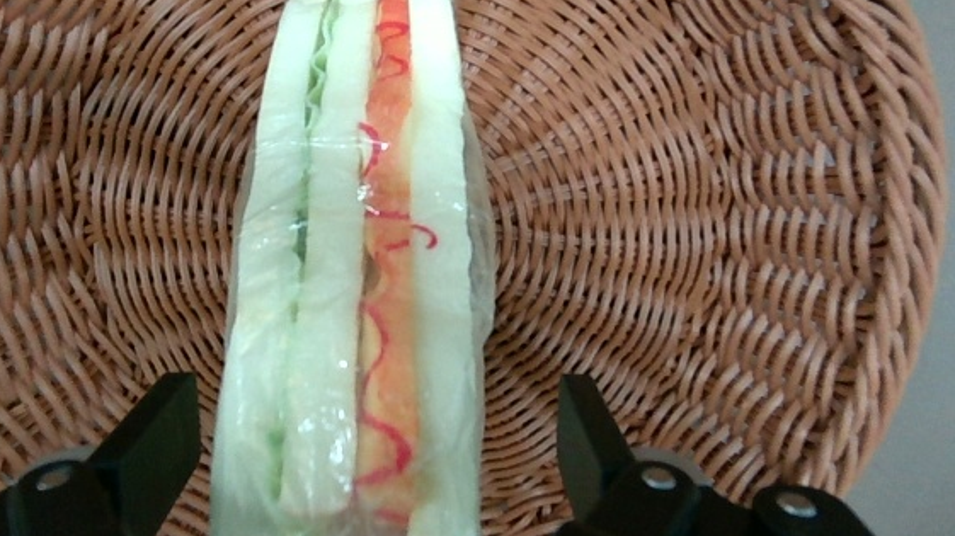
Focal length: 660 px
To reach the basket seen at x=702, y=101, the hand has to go right.
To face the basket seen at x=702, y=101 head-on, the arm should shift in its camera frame up.
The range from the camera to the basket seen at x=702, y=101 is 8 inches.
